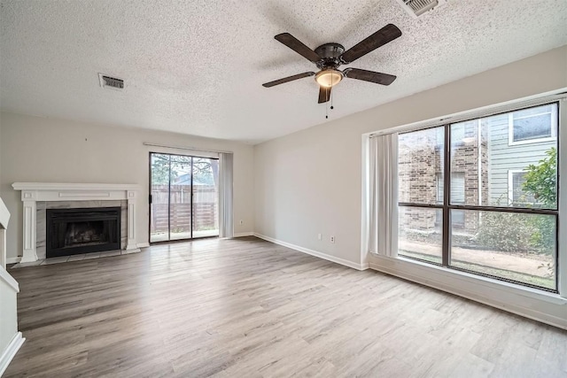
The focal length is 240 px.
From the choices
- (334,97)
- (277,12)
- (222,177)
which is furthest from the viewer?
(222,177)

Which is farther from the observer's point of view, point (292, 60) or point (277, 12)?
point (292, 60)

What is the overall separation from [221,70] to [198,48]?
41cm

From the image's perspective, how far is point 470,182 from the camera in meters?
3.00

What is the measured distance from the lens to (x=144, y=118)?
4.27m

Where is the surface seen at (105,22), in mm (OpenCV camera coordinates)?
(-1379, -1293, 1857)

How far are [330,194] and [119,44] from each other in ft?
11.8

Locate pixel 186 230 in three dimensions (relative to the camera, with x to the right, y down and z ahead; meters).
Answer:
(-2.48, 1.06, 6.11)

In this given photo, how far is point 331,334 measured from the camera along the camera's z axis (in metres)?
2.17

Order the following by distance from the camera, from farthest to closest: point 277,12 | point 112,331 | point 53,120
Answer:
1. point 53,120
2. point 112,331
3. point 277,12

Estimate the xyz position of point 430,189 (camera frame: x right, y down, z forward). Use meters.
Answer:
(2.08, 0.00, 3.40)

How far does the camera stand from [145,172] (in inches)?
210

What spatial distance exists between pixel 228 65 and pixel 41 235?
470 cm

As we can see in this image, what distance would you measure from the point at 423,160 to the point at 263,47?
8.91ft

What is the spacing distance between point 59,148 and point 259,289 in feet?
15.1

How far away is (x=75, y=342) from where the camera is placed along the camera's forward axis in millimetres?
2033

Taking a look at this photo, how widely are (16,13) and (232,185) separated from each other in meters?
4.85

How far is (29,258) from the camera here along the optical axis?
4.16 meters

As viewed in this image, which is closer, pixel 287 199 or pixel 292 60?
pixel 292 60

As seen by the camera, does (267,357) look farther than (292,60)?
No

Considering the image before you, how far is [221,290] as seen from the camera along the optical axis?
10.1 feet

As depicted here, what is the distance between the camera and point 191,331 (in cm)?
221

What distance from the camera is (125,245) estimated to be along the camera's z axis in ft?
16.6
